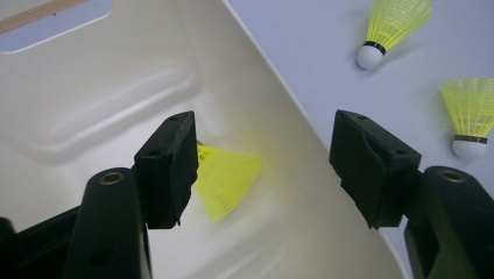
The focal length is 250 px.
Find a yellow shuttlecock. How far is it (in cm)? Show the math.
Pixel: (230, 179)
Endpoints: (214, 219), (230, 151)
Span in the image = √((230 - 214)² + (219 - 151)²) = 70 px
True span ≈ 6.0 cm
Depth = focal length × true span / span in the image = 250 × 6.0 / 70 = 21.4 cm
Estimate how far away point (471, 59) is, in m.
0.319
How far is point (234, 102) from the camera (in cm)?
26.8
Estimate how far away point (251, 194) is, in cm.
24.8
